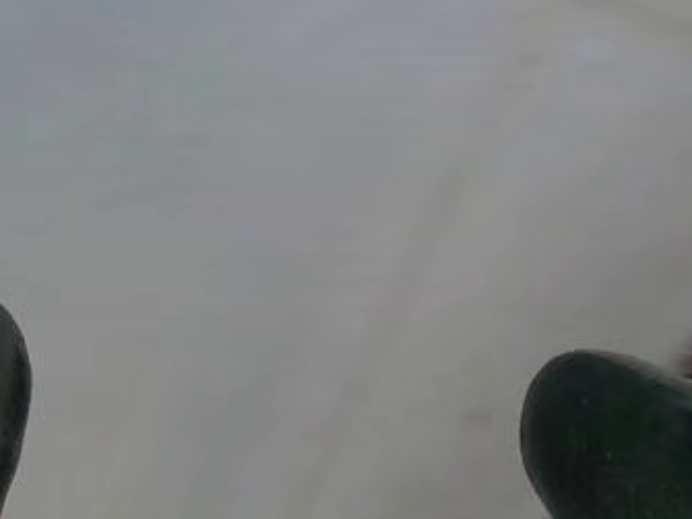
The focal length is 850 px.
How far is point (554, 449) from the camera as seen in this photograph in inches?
4.04

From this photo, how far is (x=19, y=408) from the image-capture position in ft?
0.300

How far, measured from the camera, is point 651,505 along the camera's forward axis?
83 mm

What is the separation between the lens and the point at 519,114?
1.980 feet

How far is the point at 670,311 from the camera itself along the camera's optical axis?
85.3 centimetres

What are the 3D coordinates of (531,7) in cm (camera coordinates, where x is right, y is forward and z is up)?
(11.4, 56.1, 15.8)

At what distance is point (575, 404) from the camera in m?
0.098

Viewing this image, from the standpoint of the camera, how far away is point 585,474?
0.314 ft

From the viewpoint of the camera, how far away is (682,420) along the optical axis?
0.269 feet

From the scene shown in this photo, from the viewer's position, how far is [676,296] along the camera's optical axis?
2.788 feet
